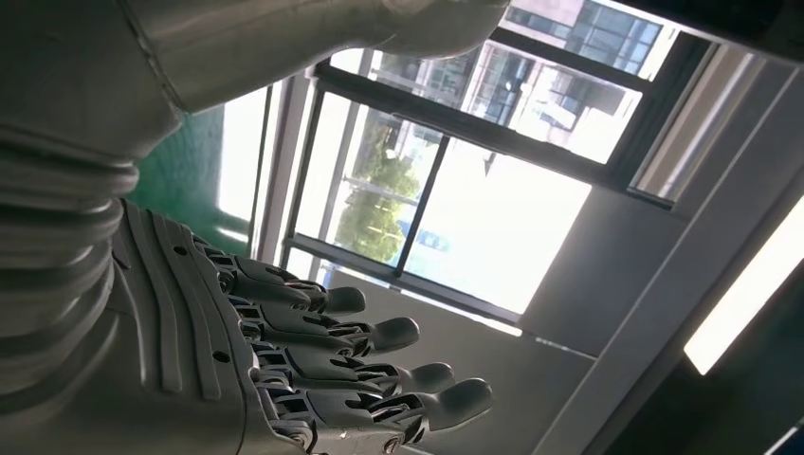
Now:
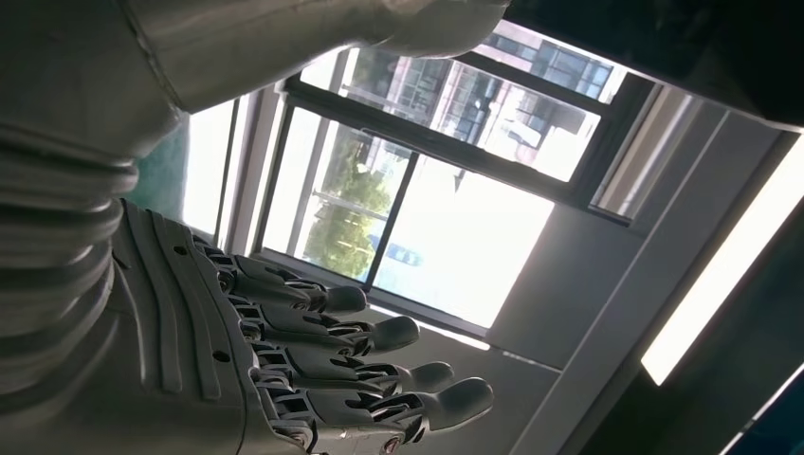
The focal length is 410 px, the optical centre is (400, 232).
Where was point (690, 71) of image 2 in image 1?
[767, 27]
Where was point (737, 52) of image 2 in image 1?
out of view
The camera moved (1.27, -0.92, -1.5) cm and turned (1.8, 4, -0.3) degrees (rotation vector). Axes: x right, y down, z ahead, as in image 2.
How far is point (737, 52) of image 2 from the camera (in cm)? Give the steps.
In image 1: out of view, so can't triangulate
Depth by eye ≈ 48.3 cm
